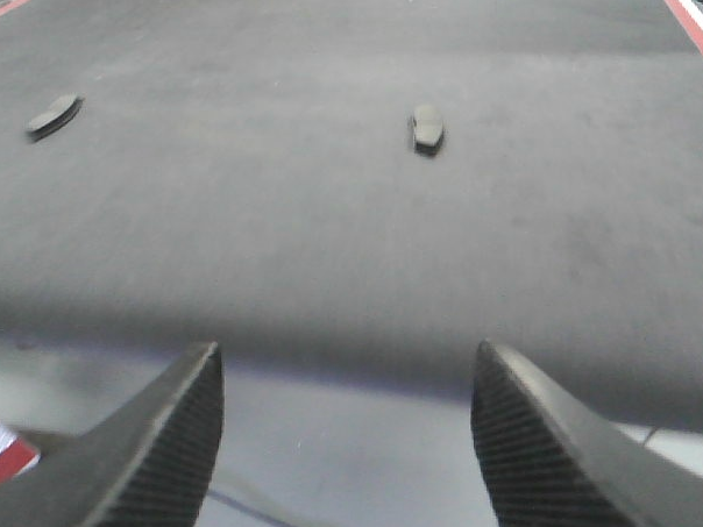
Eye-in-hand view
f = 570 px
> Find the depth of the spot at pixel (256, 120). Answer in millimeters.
It's 732 mm away.
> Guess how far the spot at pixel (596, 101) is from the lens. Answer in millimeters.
It's roughly 731 mm from the lens.
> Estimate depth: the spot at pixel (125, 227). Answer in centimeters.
Looks like 57.7 cm.
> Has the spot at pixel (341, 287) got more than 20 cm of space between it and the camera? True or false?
True.
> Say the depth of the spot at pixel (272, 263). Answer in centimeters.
It's roughly 52.9 cm from the lens.
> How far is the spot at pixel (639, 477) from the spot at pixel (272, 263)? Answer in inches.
Around 18.4 in.
